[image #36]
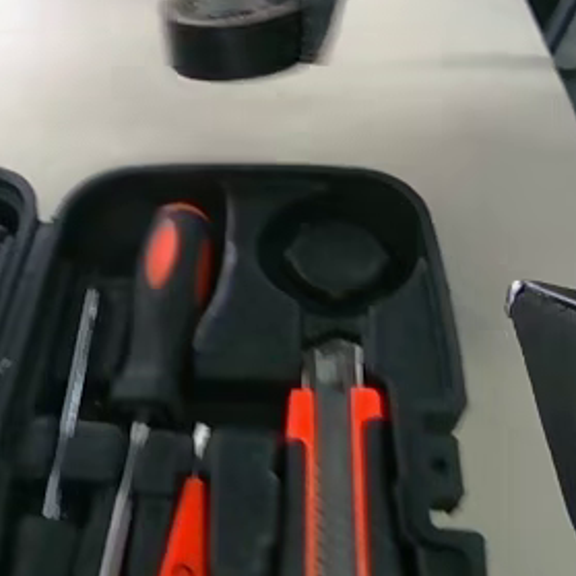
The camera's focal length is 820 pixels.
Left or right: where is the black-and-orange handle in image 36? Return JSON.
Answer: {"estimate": "left"}
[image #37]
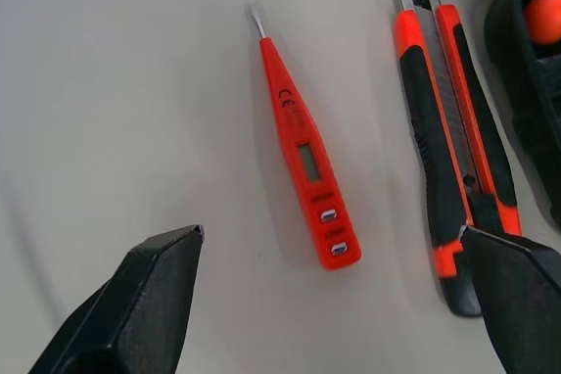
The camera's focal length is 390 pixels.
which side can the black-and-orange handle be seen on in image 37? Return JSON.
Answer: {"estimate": "right"}
